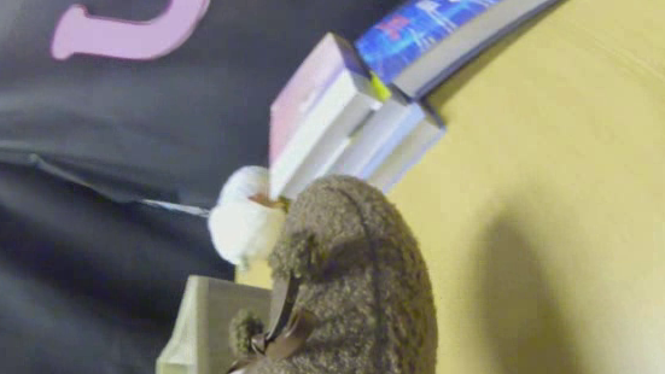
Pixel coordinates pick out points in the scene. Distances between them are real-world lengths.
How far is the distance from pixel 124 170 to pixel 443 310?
2.948 feet

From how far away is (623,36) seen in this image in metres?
0.247

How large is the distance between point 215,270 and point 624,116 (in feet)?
2.995

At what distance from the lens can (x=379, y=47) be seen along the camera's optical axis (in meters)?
0.441

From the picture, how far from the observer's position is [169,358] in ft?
1.219

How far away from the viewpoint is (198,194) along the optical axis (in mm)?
1005

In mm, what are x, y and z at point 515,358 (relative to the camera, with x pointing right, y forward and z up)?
(114, 206, -121)

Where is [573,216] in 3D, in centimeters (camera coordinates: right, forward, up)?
(15.5, 22.3, -1.5)

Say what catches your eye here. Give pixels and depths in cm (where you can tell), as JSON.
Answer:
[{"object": "wooden table", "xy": [595, 319], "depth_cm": 17.6}, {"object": "brown fuzzy shoe", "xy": [342, 319]}]

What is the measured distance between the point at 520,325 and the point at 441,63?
28.3 centimetres

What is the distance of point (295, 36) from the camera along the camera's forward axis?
754 millimetres

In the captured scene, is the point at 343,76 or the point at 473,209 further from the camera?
the point at 343,76

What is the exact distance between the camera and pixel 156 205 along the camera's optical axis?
0.987 metres

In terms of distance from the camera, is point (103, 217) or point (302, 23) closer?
point (302, 23)

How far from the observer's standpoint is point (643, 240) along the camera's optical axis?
174 mm

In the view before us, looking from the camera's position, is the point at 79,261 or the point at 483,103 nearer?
the point at 483,103

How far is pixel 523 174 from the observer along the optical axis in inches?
10.91

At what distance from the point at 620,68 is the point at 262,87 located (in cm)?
70.3
